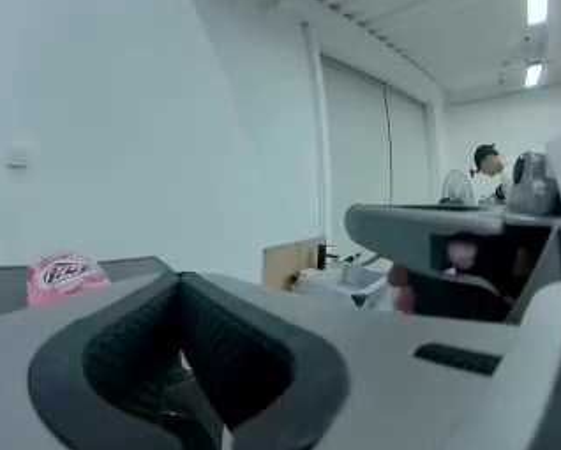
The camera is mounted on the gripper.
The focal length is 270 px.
Where in the image do you see a pink packet, and how far from the camera (in meters)?
(67, 277), 0.55 m

How far is the spot at (172, 173) from where the picture was taken?
Around 1.22 m.

